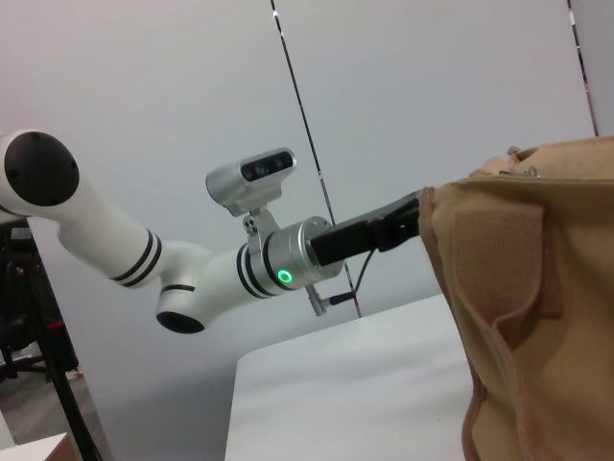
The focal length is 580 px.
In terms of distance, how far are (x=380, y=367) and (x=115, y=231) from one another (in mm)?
319

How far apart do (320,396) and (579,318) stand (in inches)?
14.53

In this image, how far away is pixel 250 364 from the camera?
2.549 ft

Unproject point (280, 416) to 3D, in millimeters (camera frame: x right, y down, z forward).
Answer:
(-34, 188, 596)

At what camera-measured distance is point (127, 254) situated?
533 millimetres

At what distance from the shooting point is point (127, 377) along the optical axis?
2.768 ft

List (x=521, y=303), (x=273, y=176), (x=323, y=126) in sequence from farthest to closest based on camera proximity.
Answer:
1. (x=323, y=126)
2. (x=273, y=176)
3. (x=521, y=303)

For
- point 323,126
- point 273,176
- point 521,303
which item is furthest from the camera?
point 323,126

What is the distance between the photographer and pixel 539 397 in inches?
11.79

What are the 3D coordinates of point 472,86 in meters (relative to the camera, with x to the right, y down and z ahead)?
(0.232, -0.212, 0.855)

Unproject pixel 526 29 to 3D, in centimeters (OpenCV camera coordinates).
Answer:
(30.8, -29.3, 85.0)

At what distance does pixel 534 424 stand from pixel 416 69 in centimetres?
64.2

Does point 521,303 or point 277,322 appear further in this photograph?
point 277,322

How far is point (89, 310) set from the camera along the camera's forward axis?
82.6 cm

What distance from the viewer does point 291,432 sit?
554mm

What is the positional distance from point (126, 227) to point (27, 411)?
2589mm

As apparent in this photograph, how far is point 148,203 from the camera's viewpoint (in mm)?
834

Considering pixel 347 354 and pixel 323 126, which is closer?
pixel 347 354

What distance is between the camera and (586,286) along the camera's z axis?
293 millimetres

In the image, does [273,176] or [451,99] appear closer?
[273,176]

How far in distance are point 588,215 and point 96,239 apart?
1.304ft

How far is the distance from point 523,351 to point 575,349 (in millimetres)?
25

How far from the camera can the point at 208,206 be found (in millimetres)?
842
